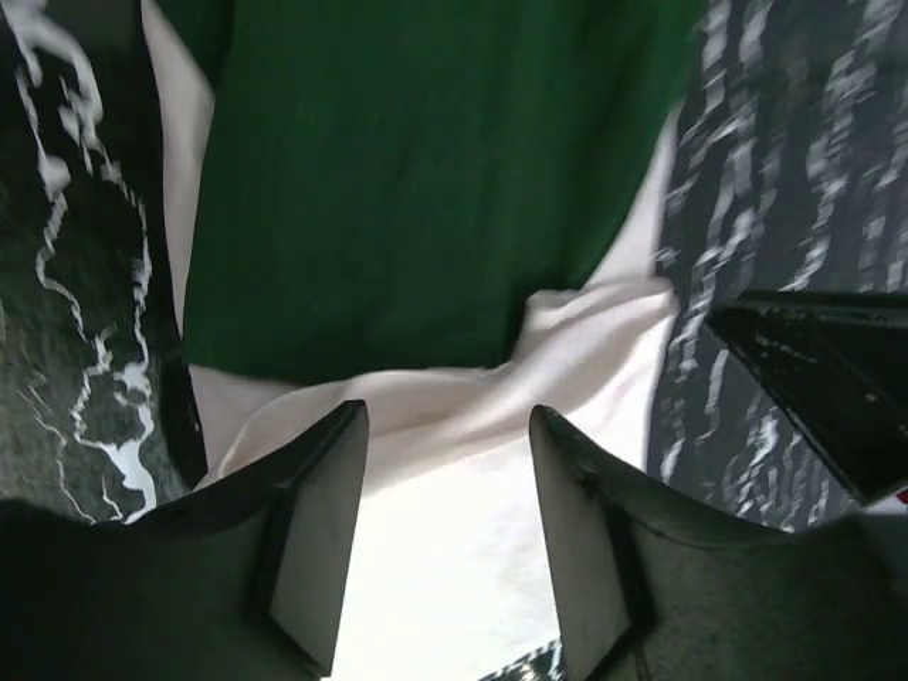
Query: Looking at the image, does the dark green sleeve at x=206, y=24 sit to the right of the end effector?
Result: no
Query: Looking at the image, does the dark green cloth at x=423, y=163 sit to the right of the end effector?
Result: no
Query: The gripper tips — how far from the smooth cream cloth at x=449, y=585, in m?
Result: 0.160 metres
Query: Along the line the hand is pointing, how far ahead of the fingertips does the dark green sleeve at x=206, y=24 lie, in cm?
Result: 10.1 centimetres
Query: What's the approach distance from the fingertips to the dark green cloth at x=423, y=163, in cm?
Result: 11.3 centimetres
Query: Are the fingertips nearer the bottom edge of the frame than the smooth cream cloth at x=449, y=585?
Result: no
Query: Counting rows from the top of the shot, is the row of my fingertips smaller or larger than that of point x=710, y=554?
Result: smaller
